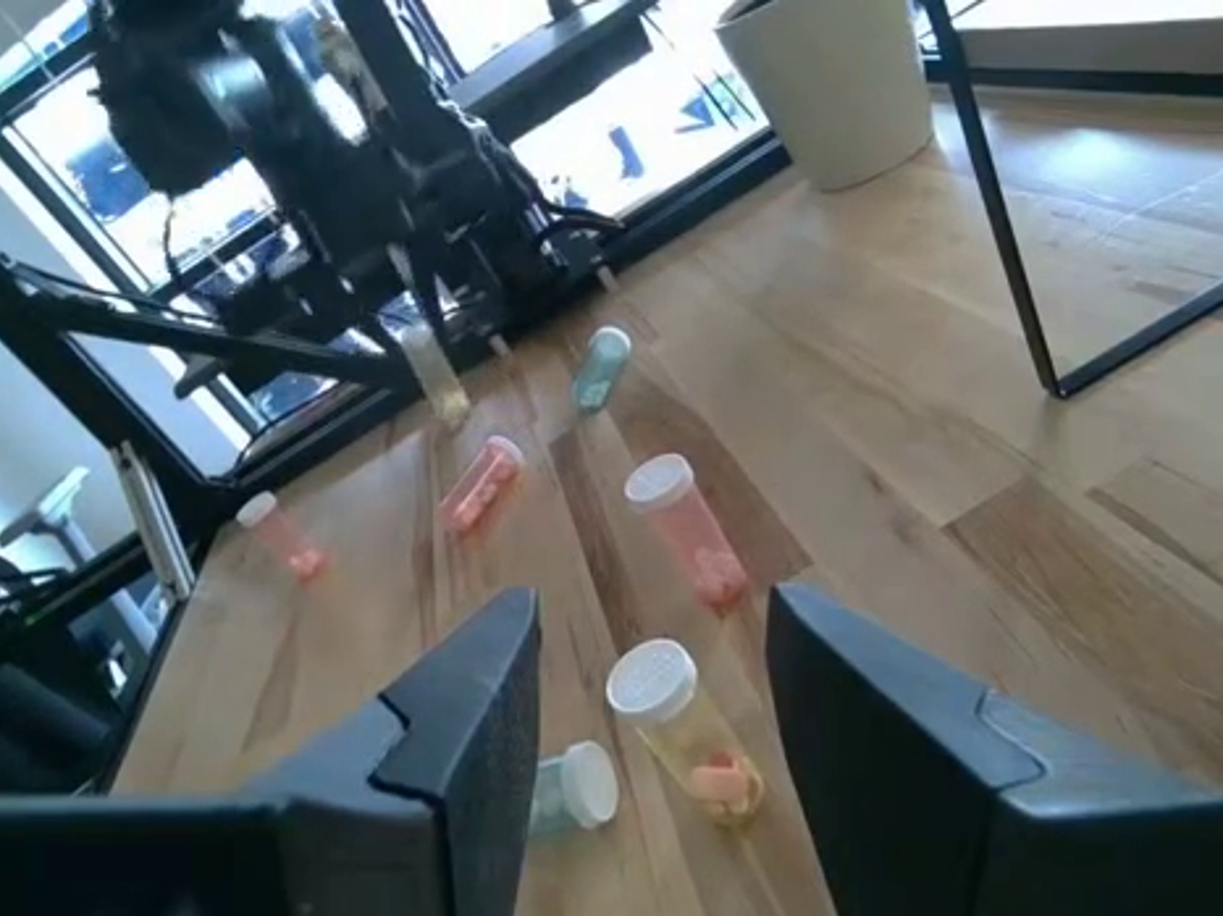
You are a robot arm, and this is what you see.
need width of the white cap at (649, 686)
2.6 cm

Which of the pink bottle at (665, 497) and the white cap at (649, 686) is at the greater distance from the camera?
the pink bottle

